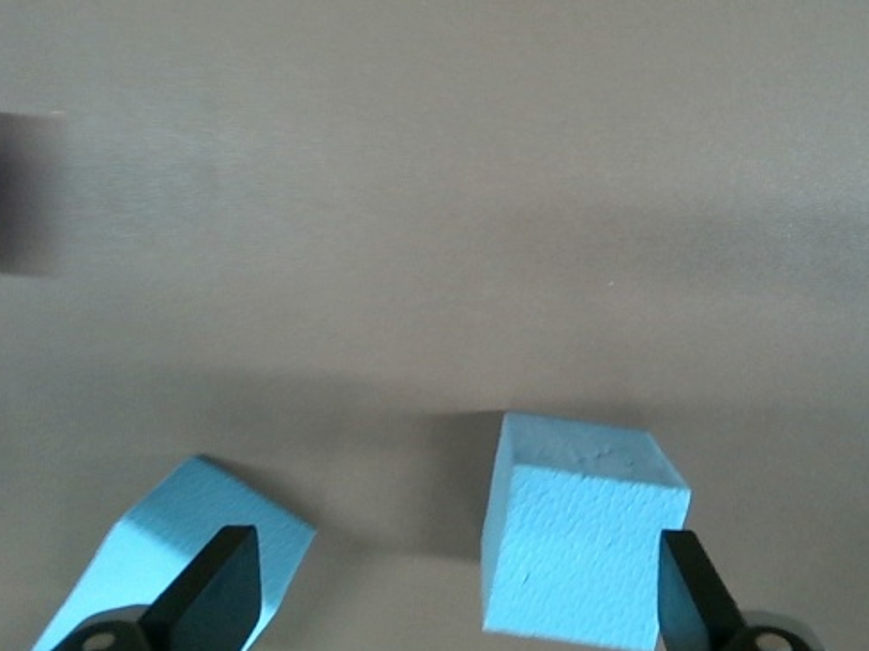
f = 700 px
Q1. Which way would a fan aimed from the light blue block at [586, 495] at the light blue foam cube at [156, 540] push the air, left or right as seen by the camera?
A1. left

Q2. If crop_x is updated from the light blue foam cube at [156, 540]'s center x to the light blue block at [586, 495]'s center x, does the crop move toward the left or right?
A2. right

